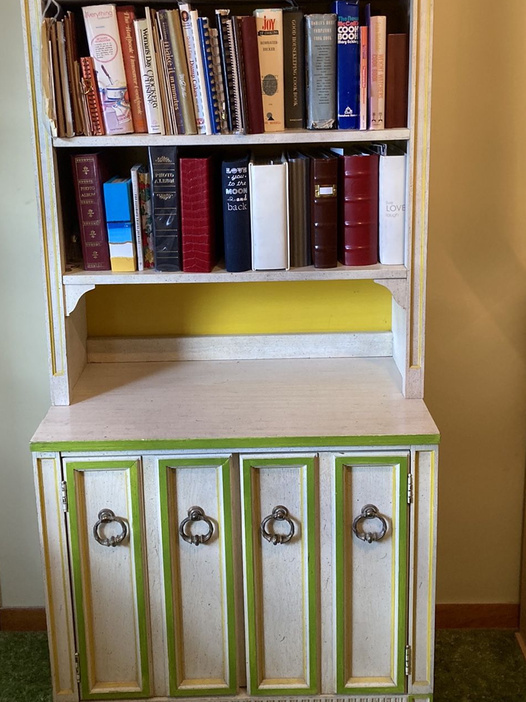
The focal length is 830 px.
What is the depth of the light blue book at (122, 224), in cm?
181.2
